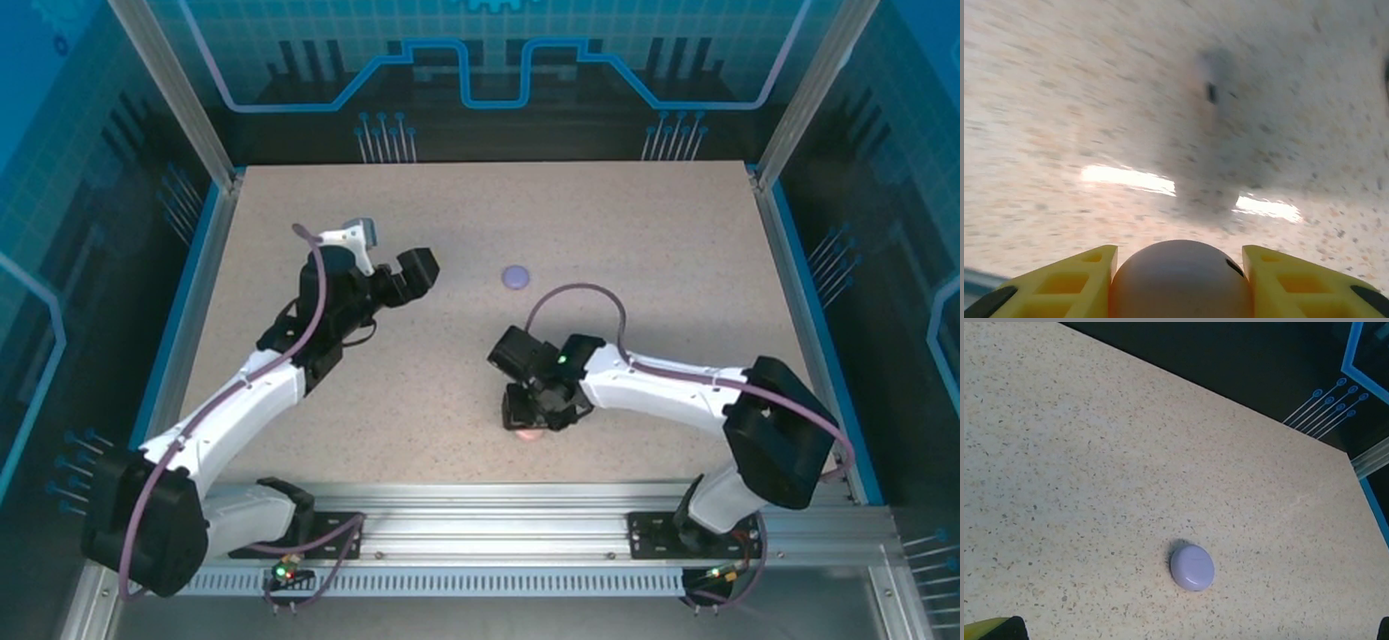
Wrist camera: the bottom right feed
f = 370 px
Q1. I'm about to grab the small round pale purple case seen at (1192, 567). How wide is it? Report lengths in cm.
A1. 5.0 cm

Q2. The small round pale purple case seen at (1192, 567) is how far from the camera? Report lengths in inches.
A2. I'd estimate 14.4 in.

